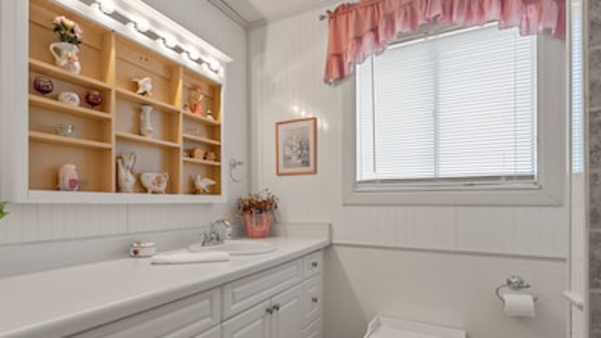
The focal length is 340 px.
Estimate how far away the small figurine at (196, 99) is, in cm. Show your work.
Edges: (197, 83), (196, 114)
Real span ~ 19.5 cm
Span in pixels = sqrt((197 - 196)**2 + (114 - 83)**2) = 31 px
Distance = focal length * real span / span in pixels = 340 * 19.5 / 31 = 213.9 cm
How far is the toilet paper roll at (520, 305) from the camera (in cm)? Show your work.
Edges: (501, 301), (535, 301)
Real span ~ 16.2 cm
Span in pixels = 535 - 501 = 34 px
Distance = focal length * real span / span in pixels = 340 * 16.2 / 34 = 162.0 cm
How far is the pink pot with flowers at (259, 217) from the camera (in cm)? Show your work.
Edges: (258, 191), (258, 238)
Real span ~ 33.6 cm
Span in pixels = 238 - 191 = 47 px
Distance = focal length * real span / span in pixels = 340 * 33.6 / 47 = 243.1 cm
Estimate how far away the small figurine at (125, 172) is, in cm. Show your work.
Edges: (124, 153), (126, 193)
Real span ~ 19.4 cm
Span in pixels = sqrt((126 - 124)**2 + (193 - 153)**2) = 40 px
Distance = focal length * real span / span in pixels = 340 * 19.4 / 40 = 164.9 cm
